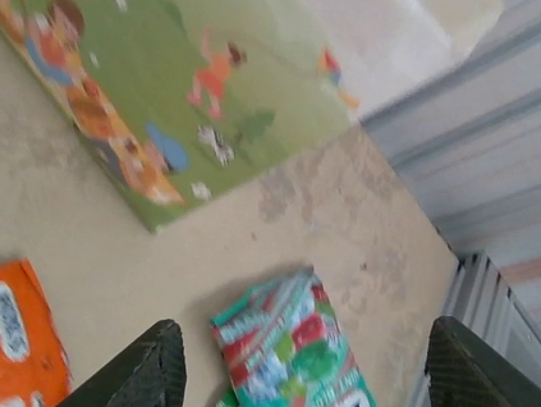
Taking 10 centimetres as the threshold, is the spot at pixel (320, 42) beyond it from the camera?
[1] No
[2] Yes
[2] Yes
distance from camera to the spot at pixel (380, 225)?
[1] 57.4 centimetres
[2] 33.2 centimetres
[1] 57.4 centimetres
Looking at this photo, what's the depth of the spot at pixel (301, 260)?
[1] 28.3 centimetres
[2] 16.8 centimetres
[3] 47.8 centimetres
[3] 47.8 centimetres
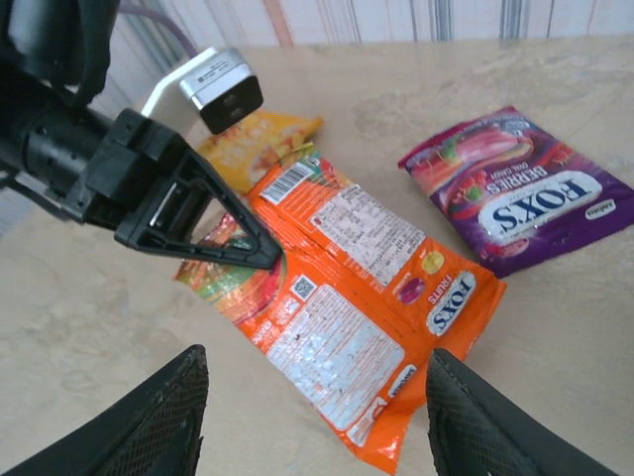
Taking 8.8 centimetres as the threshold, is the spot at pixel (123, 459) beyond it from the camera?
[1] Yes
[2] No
[2] No
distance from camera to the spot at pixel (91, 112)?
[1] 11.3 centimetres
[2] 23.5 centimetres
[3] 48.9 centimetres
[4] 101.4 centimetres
[2] 23.5 centimetres
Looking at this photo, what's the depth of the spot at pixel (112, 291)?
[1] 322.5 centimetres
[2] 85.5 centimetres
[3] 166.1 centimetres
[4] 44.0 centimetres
[4] 44.0 centimetres
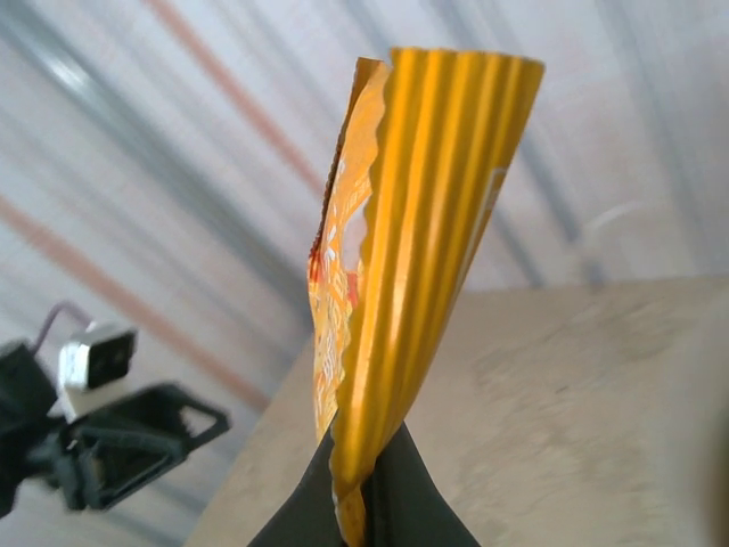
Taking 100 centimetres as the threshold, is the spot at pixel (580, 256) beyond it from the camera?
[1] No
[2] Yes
[1] No
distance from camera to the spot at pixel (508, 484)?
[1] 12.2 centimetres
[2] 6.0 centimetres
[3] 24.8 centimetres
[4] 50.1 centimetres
[4] 50.1 centimetres
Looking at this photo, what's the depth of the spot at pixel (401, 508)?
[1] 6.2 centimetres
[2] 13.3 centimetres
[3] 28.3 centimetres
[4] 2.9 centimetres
[1] 6.2 centimetres
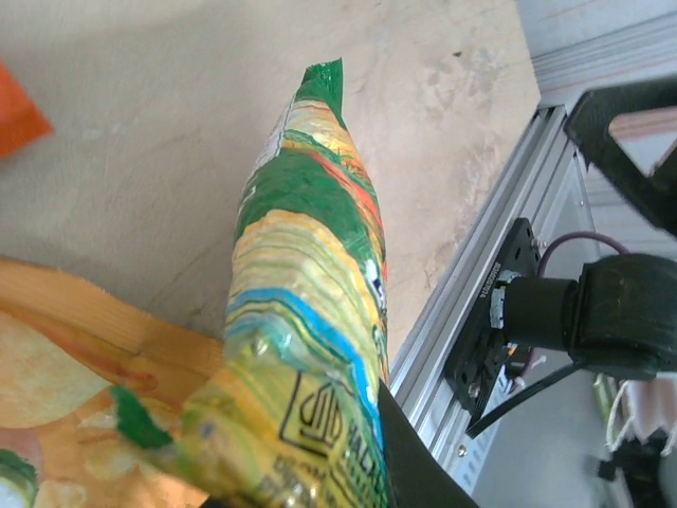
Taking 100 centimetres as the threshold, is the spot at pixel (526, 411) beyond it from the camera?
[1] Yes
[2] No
[2] No
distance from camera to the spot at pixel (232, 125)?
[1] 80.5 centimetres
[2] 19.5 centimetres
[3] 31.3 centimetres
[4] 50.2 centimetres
[2] 19.5 centimetres
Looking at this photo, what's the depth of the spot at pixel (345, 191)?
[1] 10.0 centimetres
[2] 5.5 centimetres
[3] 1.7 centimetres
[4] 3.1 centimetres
[1] 10.0 centimetres
